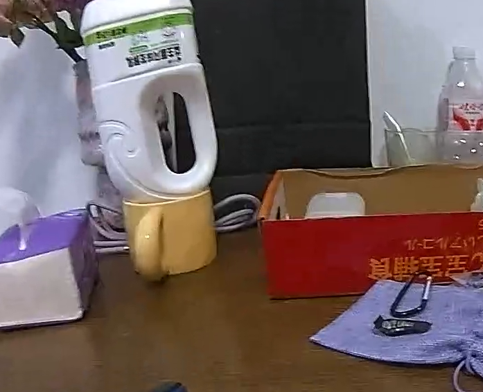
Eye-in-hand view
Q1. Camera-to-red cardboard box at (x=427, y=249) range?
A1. Roughly 40.5 cm

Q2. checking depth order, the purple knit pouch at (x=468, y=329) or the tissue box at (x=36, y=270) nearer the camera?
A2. The purple knit pouch

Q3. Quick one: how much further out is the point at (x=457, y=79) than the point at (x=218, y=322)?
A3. Roughly 26.7 cm

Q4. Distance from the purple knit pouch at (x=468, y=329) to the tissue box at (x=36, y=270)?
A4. Roughly 34.6 cm

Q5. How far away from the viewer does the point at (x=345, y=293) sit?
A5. Roughly 42.6 cm

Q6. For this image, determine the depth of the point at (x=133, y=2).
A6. Roughly 47.9 cm

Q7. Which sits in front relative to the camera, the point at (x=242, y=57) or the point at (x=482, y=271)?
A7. The point at (x=482, y=271)

